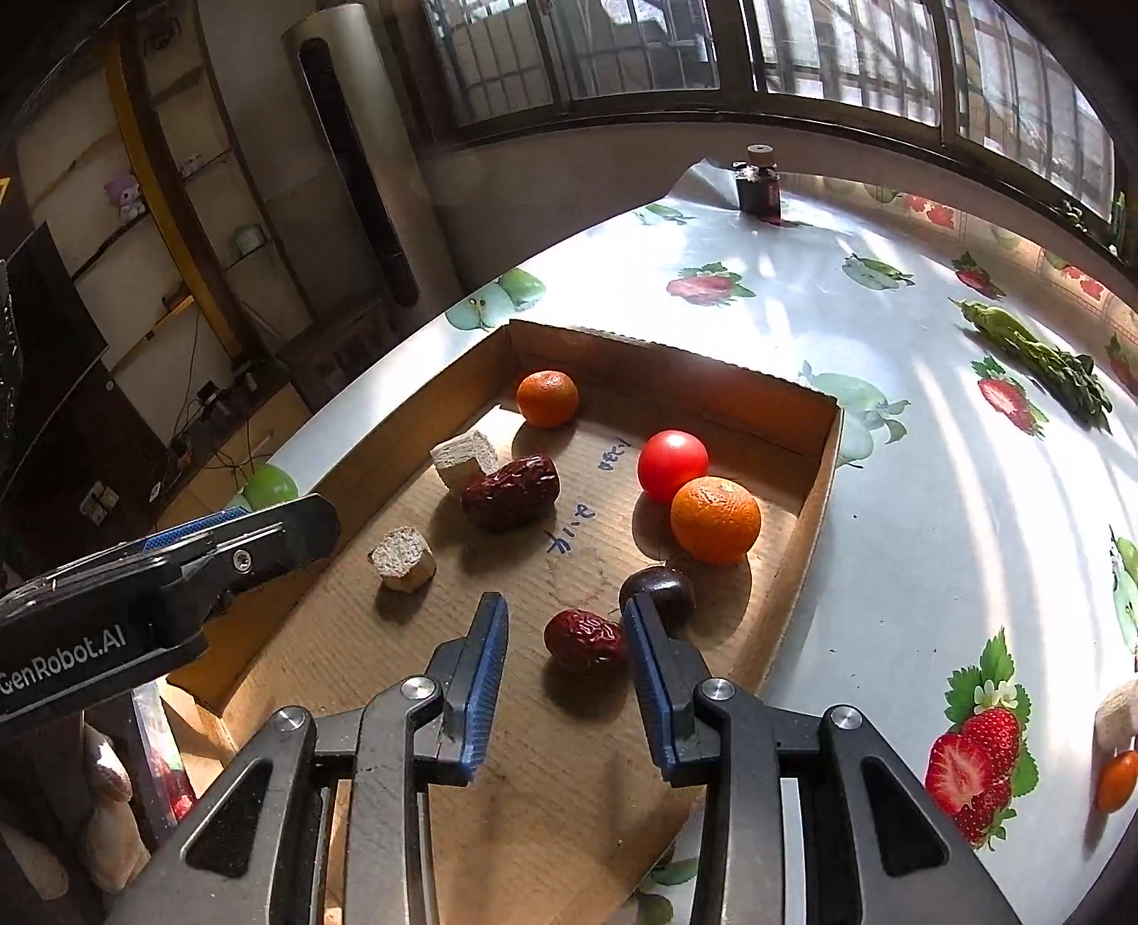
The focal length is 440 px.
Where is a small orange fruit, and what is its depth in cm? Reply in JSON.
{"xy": [717, 518], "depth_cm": 14.9}
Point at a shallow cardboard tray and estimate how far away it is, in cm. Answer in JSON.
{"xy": [567, 814], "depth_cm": 11.7}
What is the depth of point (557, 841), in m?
0.11
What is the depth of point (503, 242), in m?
1.59
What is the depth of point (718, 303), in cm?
29.4
